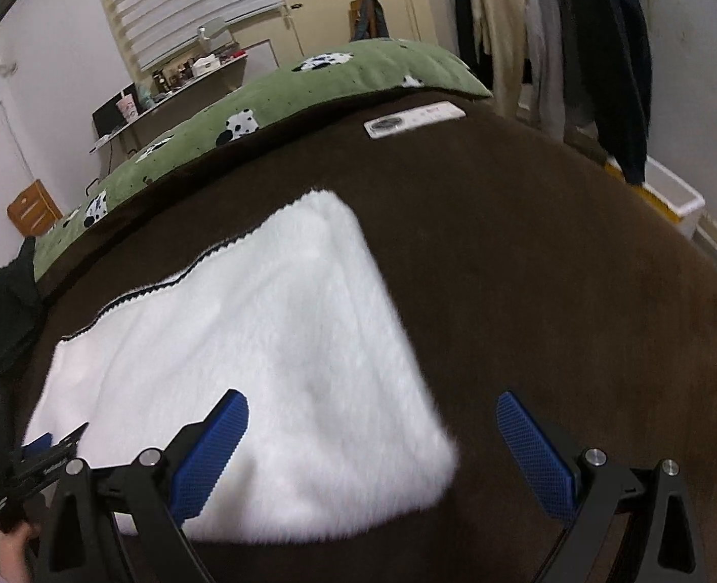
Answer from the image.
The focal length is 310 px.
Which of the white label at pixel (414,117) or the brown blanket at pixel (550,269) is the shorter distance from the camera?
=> The brown blanket
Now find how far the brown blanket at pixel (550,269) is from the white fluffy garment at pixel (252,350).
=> 224 mm
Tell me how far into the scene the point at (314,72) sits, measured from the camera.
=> 509 mm
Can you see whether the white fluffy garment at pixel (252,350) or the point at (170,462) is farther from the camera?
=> The white fluffy garment at pixel (252,350)
